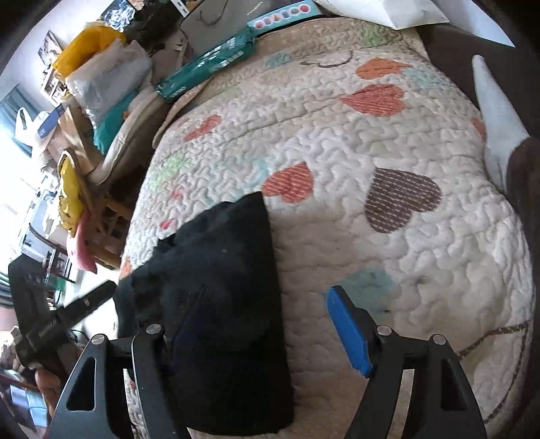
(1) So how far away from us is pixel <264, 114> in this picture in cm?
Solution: 29.6 cm
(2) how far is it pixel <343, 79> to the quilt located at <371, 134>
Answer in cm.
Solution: 14.7 cm
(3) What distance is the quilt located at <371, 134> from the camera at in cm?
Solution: 19.9 cm
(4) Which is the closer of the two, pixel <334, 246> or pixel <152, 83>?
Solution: Pixel <334, 246>
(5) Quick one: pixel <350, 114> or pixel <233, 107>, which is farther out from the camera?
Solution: Pixel <233, 107>
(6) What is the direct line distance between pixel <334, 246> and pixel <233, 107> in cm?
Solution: 34.5 cm
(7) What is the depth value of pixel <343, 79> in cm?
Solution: 25.3 cm
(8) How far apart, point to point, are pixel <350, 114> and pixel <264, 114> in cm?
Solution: 13.9 cm
